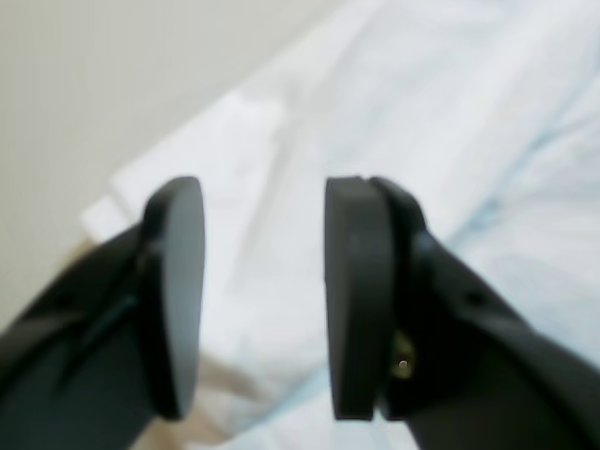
Q: How far away does the point at (x=283, y=48) sit from the point where this was shot? I need it in metres. Tell me briefly.
A: Somewhere near 0.24 m.
Q: Checking: how far is the point at (x=2, y=290) from my camera right now? I need it in metres. Answer in a sentence.
A: The camera is 0.26 m from the point at (x=2, y=290).
Q: Please report the distance between the lens and the point at (x=354, y=150). I need it in metres. Answer in a sentence.
A: It's roughly 0.22 m from the lens.
Q: Camera distance of the point at (x=228, y=38)? I need it in metres. Tell me briefly.
A: 0.25 m or so.
